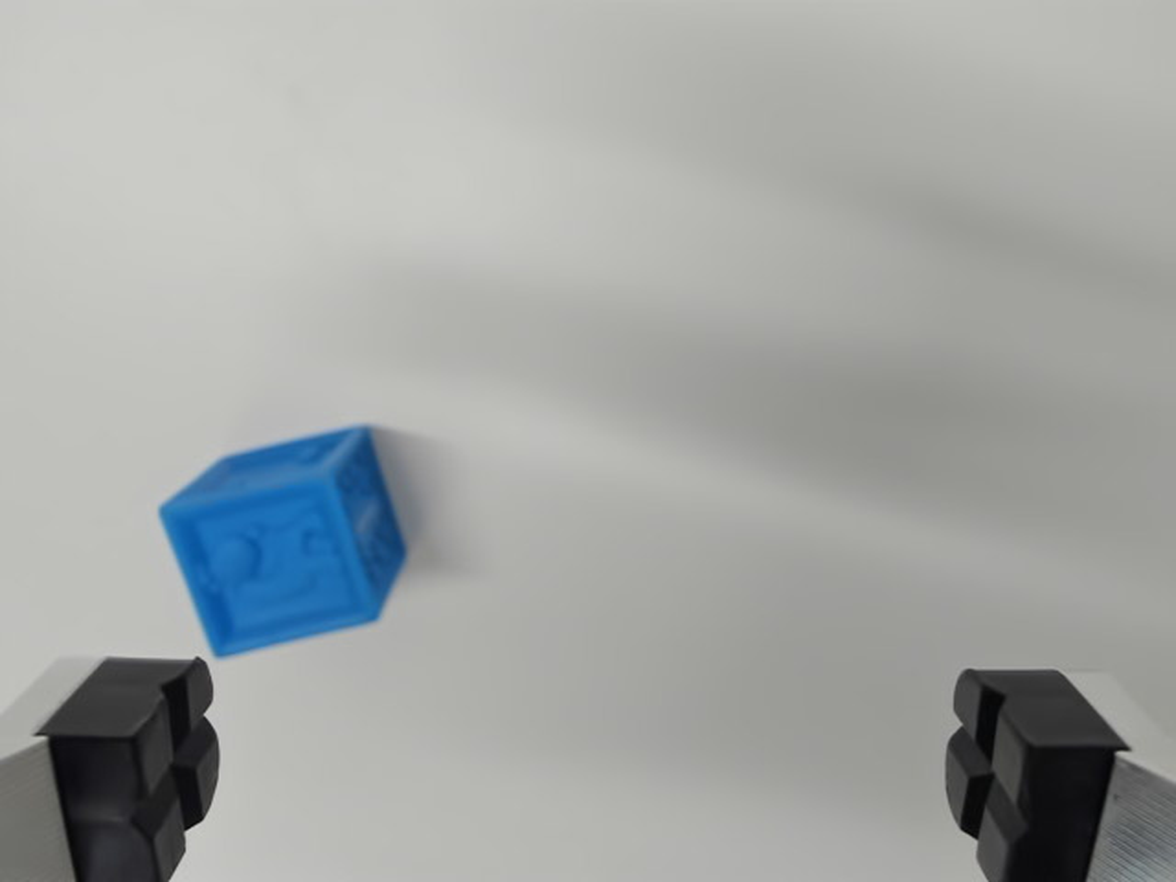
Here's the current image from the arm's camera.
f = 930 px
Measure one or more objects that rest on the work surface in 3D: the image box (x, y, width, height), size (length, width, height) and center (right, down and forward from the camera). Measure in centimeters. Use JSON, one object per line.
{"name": "blue toy block", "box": [160, 428, 246, 228], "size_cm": [5.5, 5.4, 5.4], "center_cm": [-9.6, 2.9, 31.4]}

